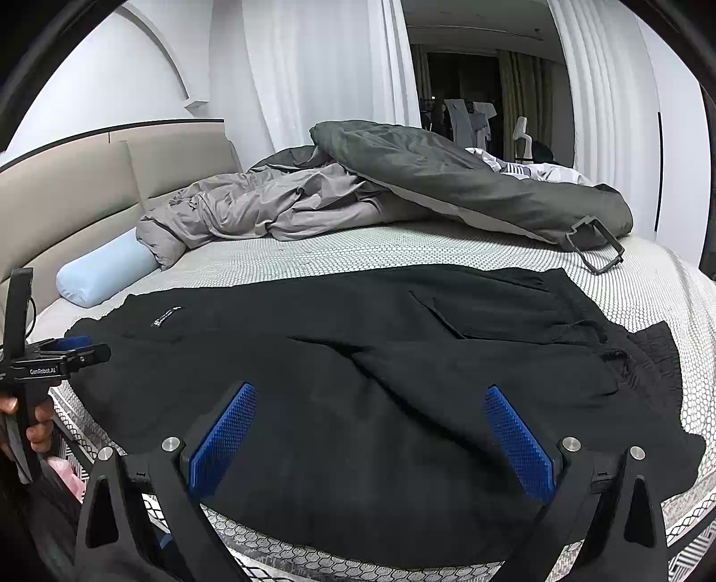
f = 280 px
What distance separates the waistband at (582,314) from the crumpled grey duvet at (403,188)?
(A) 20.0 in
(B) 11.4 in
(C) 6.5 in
(A) 20.0 in

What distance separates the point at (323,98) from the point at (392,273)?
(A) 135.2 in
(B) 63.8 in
(B) 63.8 in

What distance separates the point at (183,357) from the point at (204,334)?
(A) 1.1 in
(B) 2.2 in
(B) 2.2 in

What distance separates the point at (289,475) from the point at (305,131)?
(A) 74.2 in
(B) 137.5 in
(A) 74.2 in

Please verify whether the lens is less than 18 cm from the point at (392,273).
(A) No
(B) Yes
(A) No

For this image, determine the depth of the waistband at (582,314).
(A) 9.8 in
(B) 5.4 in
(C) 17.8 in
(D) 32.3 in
(A) 9.8 in

